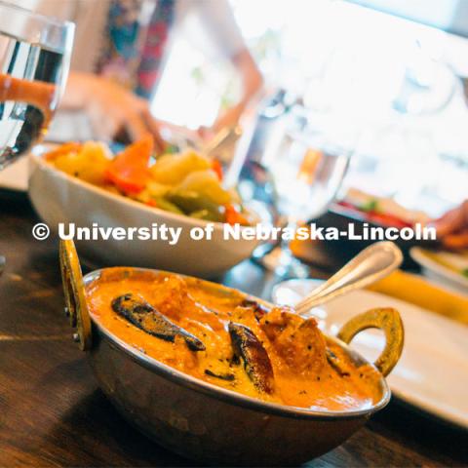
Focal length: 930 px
Give the 3D distance separating the wine glass at (306, 178) and the red bell pepper piece at (132, 167). [cm] Leave out the unit.
20.6
Give the 3D distance separating the mixed vegetable dish at (155, 178) and the surface at (381, 318). [cm] Leave out the unit.
22.7
Give the 3D distance separating the surface at (393, 317) and the white ceramic bowl at (127, 214). [cm] Leave out the unit.
19.7
Give the 3D distance separating the surface at (97, 195) and the surface at (130, 355). [cm] Leave out the unit.
20.3
Assess if the mixed vegetable dish is at a larger distance from the camera than the wine glass at (306, 178). True or false?
False
